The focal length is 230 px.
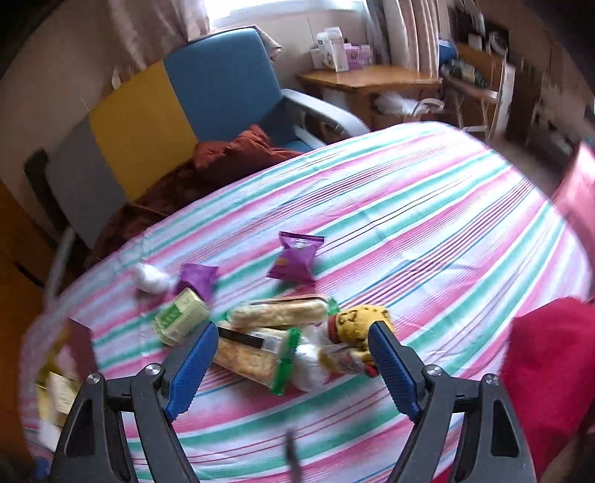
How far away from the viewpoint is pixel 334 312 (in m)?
0.205

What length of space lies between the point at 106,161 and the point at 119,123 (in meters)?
0.162

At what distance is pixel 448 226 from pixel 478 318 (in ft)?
0.450

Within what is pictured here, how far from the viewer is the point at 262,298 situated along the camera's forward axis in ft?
0.886

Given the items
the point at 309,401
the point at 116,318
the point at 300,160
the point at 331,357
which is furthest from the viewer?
the point at 300,160

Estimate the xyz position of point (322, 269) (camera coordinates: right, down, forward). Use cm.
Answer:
(3.7, 1.2, 27.4)

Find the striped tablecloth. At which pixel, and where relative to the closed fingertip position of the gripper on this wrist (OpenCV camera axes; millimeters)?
[428, 230], offset (184, -76, 141)

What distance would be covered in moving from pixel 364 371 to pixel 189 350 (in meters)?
0.115

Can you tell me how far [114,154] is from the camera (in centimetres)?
63.3

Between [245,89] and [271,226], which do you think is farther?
[245,89]

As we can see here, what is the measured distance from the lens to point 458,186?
11.81 inches

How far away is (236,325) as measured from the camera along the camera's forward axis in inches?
8.53

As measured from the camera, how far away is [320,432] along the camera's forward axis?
6.74 inches

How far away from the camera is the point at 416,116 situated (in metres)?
0.708

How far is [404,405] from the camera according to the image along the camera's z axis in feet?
0.208

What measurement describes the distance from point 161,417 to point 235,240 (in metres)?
0.298

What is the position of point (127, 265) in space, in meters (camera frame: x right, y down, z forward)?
(-0.321, 0.011, 0.364)

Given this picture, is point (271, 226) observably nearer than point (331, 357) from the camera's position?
No
